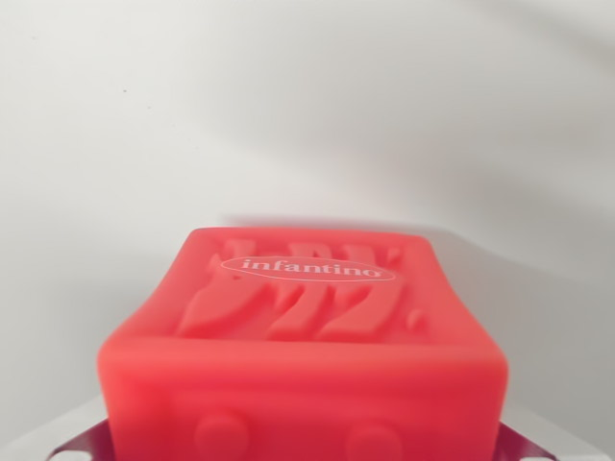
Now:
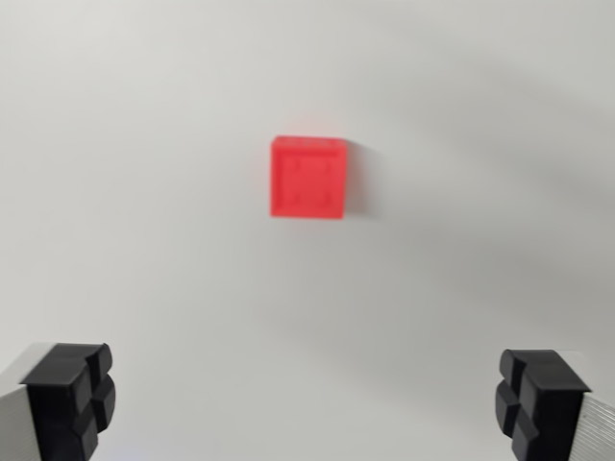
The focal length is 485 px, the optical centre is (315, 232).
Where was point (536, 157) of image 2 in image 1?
out of view
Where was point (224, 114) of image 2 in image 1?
[34, 154]
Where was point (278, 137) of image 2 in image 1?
[201, 234]
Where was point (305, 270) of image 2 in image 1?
out of view
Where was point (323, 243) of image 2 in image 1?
out of view
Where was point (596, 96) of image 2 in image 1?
out of view
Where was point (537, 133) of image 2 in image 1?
out of view
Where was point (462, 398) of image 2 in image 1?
out of view
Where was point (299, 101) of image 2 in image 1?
[274, 111]
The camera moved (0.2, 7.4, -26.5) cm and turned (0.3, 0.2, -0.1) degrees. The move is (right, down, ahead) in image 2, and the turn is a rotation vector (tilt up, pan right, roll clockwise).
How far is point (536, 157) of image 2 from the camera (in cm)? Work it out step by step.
Same point in image 1: out of view, so can't triangulate
Depth by eye ~ 39.4 cm
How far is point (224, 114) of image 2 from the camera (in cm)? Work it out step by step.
Same point in image 1: (34, 154)
Lens distortion: small
Corrected for the turn = (34, 154) rotated by (-0.3, -0.2, 0.1) degrees = (32, 156)
Parallax in x = 32 - 224 = -192 px
Pixels from centre = 32 - 315 = -283 px
Depth = (focal length * move right - pixels from centre * move ahead) / parallax = (485 * 0.2 - (-283) * (-26.5)) / (-192) = (97 - 7499.5) / (-192) = -7402.5 / (-192) = 38.6 cm
